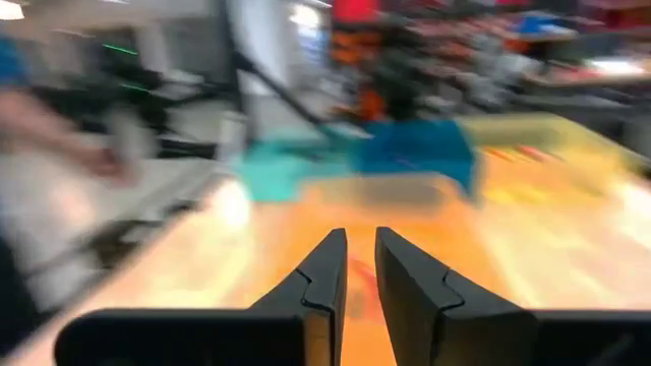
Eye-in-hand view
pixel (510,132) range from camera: 661 mm
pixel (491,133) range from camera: 670 mm
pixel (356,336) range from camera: 287 mm
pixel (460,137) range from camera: 643 mm
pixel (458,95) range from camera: 2097 mm
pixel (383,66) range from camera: 541 mm
